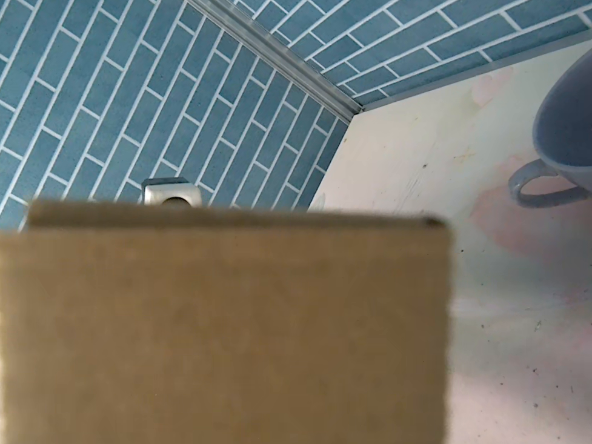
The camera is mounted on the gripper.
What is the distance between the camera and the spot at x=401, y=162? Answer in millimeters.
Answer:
663 mm
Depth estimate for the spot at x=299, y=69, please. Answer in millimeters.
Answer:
861 mm
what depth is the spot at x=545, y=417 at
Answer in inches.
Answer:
13.3 in
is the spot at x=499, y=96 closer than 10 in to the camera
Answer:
no
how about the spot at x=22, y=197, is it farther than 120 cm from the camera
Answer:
no
